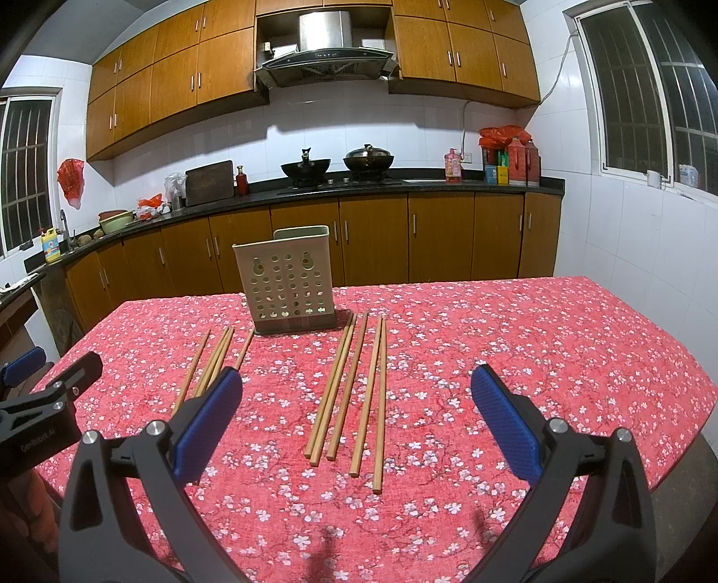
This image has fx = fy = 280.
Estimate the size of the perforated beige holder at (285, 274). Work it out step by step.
Real span ~ 15.6 cm
Edges: (279, 229), (291, 331)
Span in the image = sqrt((291 - 279)**2 + (331 - 229)**2) = 103 px
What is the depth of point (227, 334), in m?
0.404
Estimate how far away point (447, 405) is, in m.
0.258
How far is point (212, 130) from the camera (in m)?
1.632
